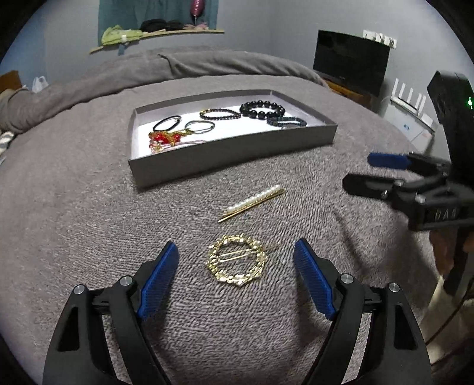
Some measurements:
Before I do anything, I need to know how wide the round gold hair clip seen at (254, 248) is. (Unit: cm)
4.0 centimeters
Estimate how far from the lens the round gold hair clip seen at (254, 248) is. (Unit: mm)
127 millimeters
